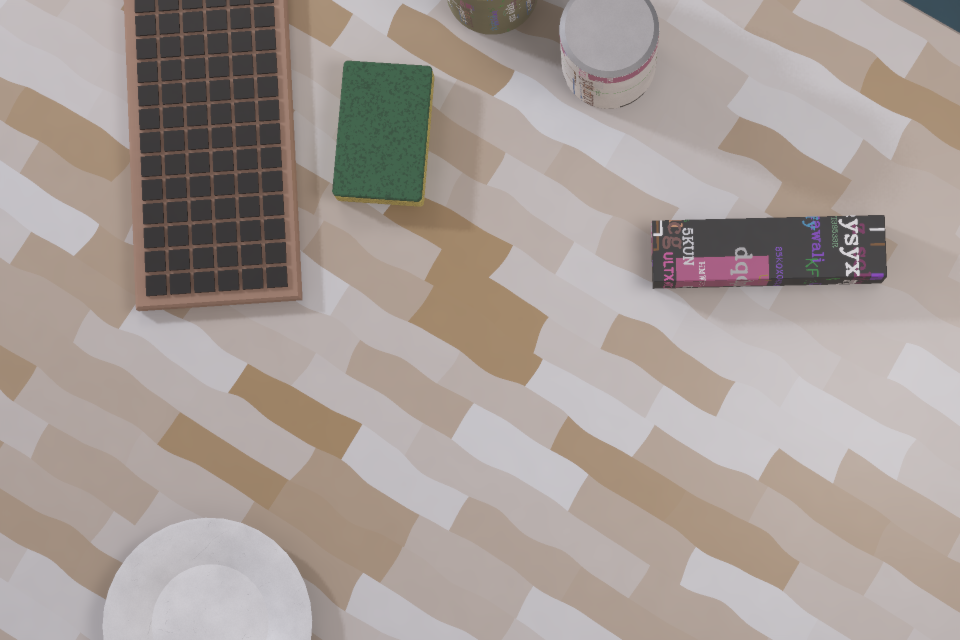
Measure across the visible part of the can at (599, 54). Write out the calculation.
Actual size: about 7.0 cm
Endpoints: (561, 54), (656, 54)
Apparent size = 656 - 561 = 95 px
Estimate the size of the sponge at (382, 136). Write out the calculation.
Actual size: about 11.1 cm
Endpoints: (377, 203), (389, 63)
Apparent size = sqrt((389 - 377)^2 + (203 - 63)^2) = 141 px
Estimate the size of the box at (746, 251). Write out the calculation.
Actual size: about 17.6 cm
Endpoints: (652, 254), (885, 249)
Apparent size = sqrt((885 - 652)^2 + (254 - 249)^2) = 233 px
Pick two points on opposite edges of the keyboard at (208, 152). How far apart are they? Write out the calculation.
Actual size: about 13.0 cm
Endpoints: (130, 155), (294, 149)
Apparent size = sqrt((294 - 130)^2 + (155 - 149)^2) = 164 px
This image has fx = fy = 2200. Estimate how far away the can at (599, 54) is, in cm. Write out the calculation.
Distance = focal length * actual size / apparent size = 2200 * 7.0 / 95 = 162.1 cm
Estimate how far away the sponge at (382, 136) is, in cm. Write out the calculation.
Distance = focal length * actual size / apparent size = 2200 * 11.1 / 141 = 173.2 cm
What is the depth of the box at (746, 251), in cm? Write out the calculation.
Distance = focal length * actual size / apparent size = 2200 * 17.6 / 233 = 166.2 cm
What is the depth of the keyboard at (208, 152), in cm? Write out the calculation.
Distance = focal length * actual size / apparent size = 2200 * 13.0 / 164 = 174.4 cm
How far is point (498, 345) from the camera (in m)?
1.715
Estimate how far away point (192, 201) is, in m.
1.726
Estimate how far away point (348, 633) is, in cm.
169.1
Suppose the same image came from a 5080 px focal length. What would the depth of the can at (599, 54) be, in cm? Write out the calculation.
Distance = focal length * actual size / apparent size = 5080 * 7.0 / 95 = 374.3 cm
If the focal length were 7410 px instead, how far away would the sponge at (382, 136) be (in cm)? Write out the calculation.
Distance = focal length * actual size / apparent size = 7410 * 11.1 / 141 = 583.3 cm
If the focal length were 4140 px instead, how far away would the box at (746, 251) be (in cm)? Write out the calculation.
Distance = focal length * actual size / apparent size = 4140 * 17.6 / 233 = 312.7 cm
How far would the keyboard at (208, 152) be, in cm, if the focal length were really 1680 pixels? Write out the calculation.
Distance = focal length * actual size / apparent size = 1680 * 13.0 / 164 = 133.2 cm
